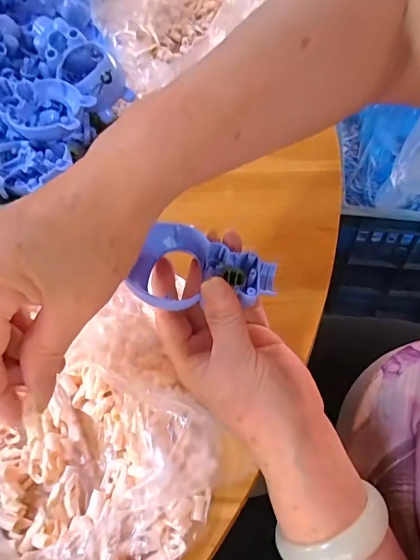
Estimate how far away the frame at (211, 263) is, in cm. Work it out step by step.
Endpoints: (145, 238), (274, 293)
Physical size ≈ 8.7 cm
Size in the image = √((274 - 145)² + (293 - 238)²) = 140 px
Focal length ≈ 420 px
Depth = focal length · physical size / size in the image = 420 · 8.7 / 140 = 26.1 cm
